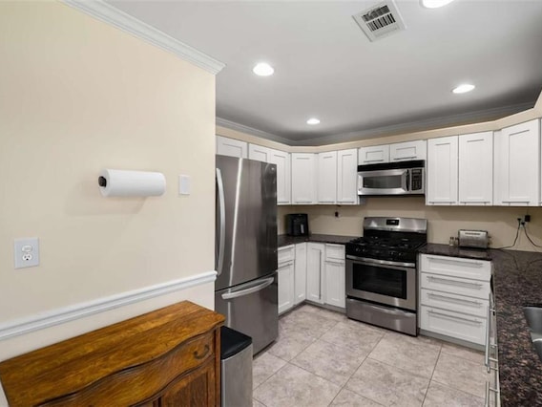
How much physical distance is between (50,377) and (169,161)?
3.82 ft

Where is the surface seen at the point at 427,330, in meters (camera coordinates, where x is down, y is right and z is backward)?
(1.37, 1.69, -2.86)

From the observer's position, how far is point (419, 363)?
2.41m

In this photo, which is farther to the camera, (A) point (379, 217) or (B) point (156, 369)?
(A) point (379, 217)

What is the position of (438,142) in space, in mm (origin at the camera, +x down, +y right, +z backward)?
(-702, 1940, -3051)

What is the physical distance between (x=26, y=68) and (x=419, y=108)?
3295 mm

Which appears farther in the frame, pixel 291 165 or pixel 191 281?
pixel 291 165

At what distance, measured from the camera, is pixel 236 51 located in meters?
1.85

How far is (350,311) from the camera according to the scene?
10.9 feet

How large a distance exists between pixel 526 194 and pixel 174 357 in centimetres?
314

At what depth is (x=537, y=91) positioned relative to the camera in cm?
246

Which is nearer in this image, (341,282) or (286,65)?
(286,65)

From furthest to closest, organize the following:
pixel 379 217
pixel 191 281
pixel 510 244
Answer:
pixel 379 217 > pixel 510 244 > pixel 191 281

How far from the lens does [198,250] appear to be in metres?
1.87

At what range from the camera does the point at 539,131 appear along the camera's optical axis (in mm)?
2246

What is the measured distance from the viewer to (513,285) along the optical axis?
1.71 metres

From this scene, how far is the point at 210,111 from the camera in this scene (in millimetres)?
1924

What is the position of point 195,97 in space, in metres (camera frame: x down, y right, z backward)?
(-0.73, -0.52, -1.83)

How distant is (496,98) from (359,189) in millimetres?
1665

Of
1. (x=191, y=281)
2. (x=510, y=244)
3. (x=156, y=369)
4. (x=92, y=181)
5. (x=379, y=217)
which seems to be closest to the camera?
(x=156, y=369)

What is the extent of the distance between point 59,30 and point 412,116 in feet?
11.0

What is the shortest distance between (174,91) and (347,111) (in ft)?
6.78

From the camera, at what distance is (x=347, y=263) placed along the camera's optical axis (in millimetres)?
3343
